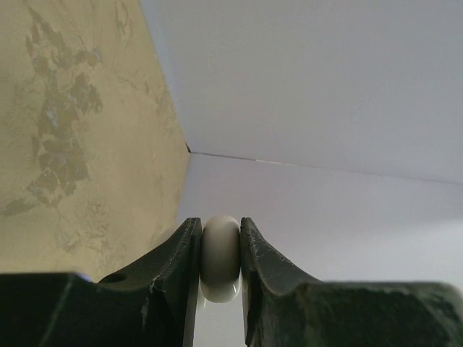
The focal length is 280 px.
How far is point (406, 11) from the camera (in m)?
0.408
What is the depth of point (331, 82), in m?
0.559
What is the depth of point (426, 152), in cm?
74.4
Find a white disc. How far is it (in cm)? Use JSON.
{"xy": [221, 262], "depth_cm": 13.3}
